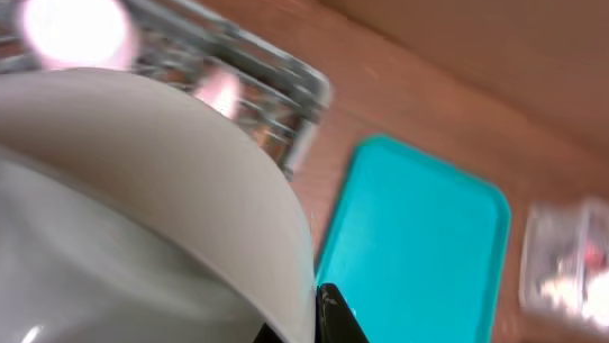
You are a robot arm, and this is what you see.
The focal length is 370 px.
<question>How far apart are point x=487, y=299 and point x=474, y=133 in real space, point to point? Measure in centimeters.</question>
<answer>~28.8 centimeters</answer>
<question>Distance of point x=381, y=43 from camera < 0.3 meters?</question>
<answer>no</answer>
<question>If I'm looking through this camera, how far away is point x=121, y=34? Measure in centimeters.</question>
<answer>~42.3 centimeters</answer>
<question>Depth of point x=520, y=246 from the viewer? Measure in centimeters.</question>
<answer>~63.5 centimeters</answer>
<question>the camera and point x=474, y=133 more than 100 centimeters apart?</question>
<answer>no</answer>
